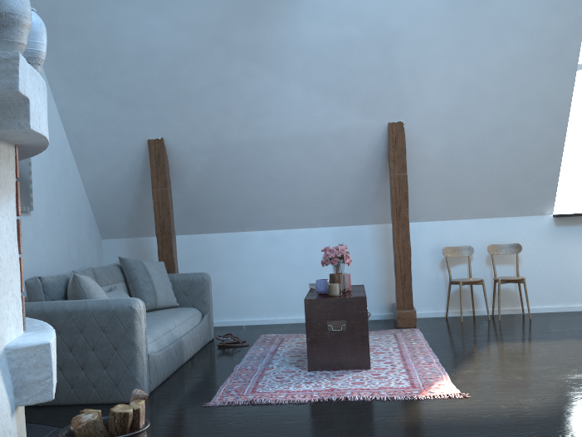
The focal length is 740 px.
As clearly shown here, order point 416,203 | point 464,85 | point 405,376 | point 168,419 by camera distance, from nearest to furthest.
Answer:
point 168,419 < point 405,376 < point 464,85 < point 416,203

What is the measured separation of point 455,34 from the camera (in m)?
6.07

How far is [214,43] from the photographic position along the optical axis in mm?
6164

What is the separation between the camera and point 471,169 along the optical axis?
22.8 feet

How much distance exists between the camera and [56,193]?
6.50 meters

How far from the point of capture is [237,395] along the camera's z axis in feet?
14.4

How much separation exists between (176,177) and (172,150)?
313 millimetres

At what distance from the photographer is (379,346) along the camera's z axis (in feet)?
19.2

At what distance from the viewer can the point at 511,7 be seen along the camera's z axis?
5.91 metres

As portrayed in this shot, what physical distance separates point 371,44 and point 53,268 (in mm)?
3336

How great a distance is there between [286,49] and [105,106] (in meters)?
1.73

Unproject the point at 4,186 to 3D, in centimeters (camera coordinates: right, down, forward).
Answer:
(-102, -11, 261)

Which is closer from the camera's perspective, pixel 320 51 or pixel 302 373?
pixel 302 373

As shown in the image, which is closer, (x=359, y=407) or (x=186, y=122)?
(x=359, y=407)

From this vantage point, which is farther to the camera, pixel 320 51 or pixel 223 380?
pixel 320 51

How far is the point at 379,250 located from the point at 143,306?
3.43 m

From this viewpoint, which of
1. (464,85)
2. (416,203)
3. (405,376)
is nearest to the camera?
(405,376)

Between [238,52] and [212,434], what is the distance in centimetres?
356

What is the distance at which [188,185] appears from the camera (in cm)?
716

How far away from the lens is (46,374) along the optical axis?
2.52 meters

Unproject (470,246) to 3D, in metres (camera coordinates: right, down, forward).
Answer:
(1.76, 0.27, 7.28)

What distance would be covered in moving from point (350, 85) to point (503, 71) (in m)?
1.30

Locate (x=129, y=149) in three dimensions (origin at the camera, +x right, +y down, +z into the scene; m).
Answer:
(-1.53, -0.65, 6.90)
